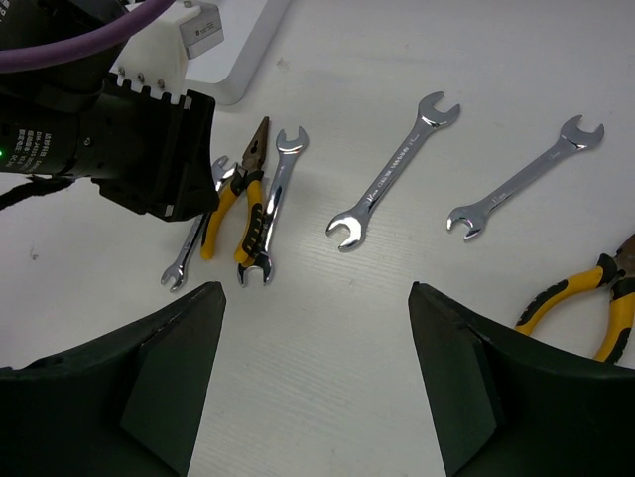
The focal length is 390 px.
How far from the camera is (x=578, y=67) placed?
35.3 centimetres

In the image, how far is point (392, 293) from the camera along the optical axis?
32.1 cm

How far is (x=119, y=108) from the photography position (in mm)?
236

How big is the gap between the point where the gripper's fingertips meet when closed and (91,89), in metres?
0.164

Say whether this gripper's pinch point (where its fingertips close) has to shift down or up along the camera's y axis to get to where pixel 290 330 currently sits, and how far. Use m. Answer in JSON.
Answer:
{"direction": "down", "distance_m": 0.058}

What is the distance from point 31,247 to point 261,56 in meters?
0.342

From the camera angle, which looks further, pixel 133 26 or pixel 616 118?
pixel 616 118

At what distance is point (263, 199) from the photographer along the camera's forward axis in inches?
15.11

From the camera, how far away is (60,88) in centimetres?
19.1

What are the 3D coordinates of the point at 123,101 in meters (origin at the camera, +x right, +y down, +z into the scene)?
(-0.118, -0.083, 0.239)

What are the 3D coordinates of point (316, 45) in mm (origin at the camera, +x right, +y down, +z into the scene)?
(2, -218, 442)

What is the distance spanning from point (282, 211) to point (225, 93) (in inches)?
6.09

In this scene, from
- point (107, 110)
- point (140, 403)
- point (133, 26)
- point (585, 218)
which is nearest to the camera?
point (140, 403)

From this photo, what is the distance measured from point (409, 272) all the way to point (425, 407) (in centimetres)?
10.3

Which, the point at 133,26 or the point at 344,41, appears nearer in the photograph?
the point at 133,26

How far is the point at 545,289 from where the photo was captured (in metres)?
0.293

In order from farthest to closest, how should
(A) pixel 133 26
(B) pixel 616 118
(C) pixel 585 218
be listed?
(B) pixel 616 118
(C) pixel 585 218
(A) pixel 133 26

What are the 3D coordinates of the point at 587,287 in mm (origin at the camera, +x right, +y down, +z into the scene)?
(196, 36, 277)

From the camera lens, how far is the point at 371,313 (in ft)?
1.048

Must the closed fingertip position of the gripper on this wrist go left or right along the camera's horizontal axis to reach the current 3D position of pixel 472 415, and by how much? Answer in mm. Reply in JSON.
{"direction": "right", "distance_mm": 36}

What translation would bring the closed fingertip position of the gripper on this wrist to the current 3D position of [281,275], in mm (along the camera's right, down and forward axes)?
(-29, 14, 202)

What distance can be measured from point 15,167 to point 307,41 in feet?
1.129

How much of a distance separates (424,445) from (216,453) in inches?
6.36

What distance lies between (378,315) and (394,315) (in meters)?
0.013

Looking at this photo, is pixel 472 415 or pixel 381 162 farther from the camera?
pixel 381 162

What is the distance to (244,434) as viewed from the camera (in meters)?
0.310

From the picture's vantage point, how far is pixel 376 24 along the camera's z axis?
0.431 meters
